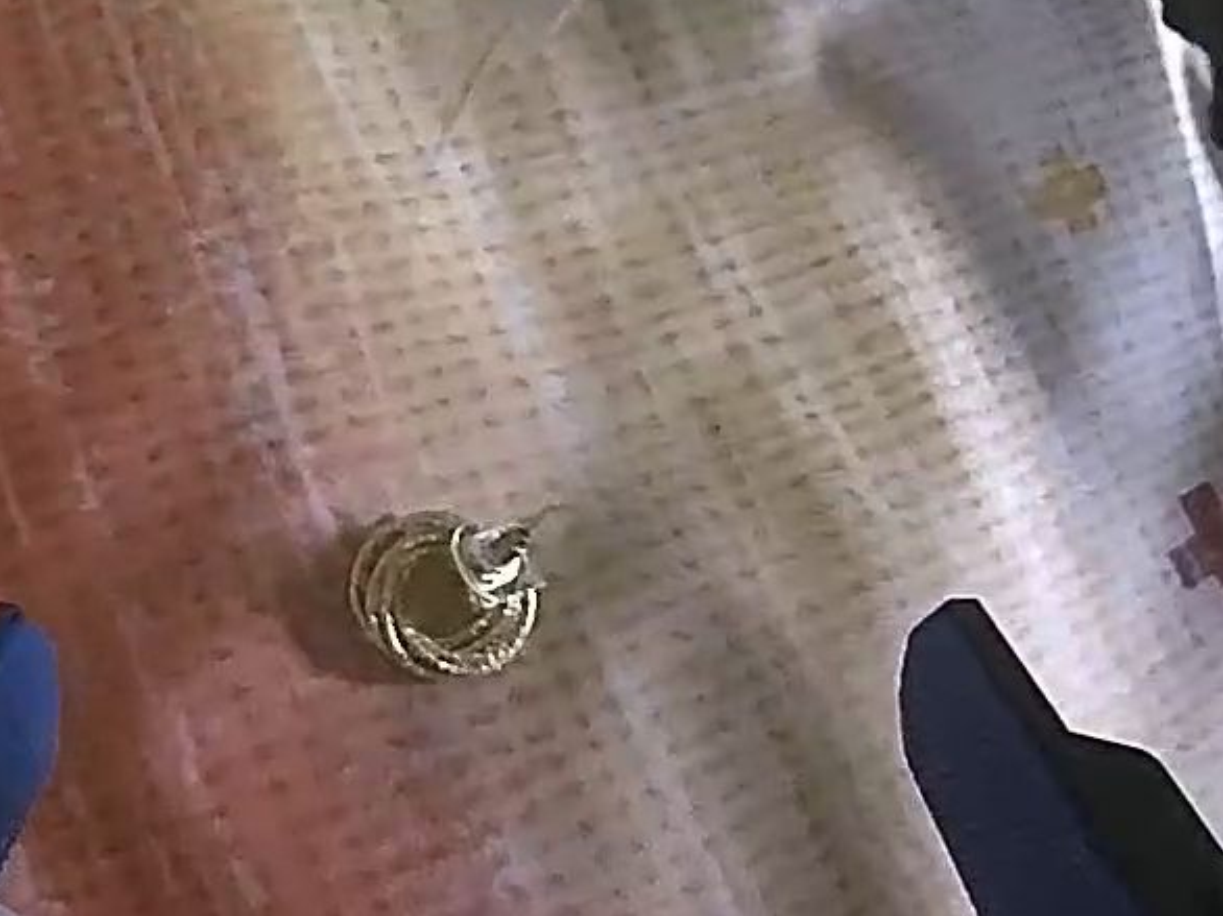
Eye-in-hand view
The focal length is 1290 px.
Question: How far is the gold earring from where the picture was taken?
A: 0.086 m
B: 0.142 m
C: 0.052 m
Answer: B

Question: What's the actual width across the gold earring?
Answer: 0.022 m

